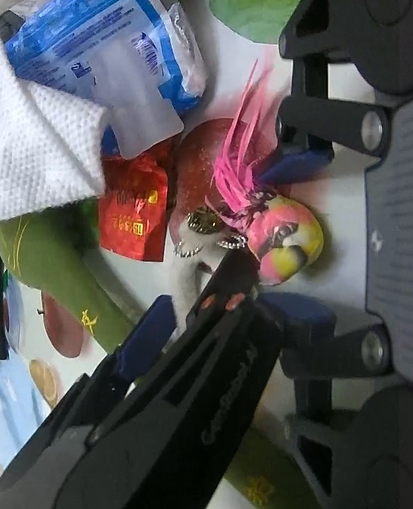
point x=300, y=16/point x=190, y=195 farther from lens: point x=190, y=195
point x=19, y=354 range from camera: 44 cm
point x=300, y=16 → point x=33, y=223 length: 25 cm
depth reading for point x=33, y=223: 27 cm
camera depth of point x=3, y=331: 47 cm
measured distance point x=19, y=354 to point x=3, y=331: 6 cm
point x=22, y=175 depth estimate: 19 cm
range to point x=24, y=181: 19 cm
